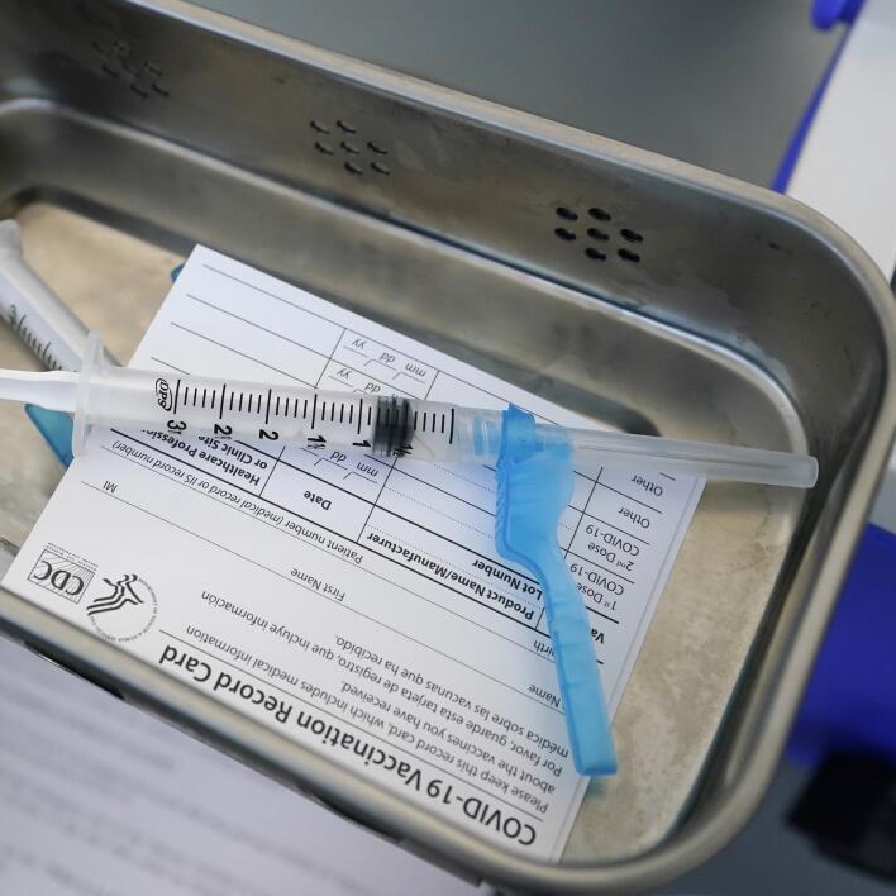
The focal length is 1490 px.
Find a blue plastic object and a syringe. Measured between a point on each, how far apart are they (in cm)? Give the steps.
Blue plastic object: at (543, 560), depth ≈ 23.6 cm
Syringe: at (346, 419), depth ≈ 24.6 cm
Gap across the image ≈ 3.8 cm
Depth gap = 24.6 - 23.6 = 1.0 cm
Total distance = √(gap across the image² + depth gap²) = √(3.8² + 1.0²) = 3.9 cm
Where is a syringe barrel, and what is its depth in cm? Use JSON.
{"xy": [285, 415], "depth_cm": 24.6}
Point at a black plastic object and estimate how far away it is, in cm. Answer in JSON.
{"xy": [867, 813], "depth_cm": 36.3}
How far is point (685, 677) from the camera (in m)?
0.238
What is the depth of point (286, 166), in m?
0.278
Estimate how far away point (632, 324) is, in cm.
26.4
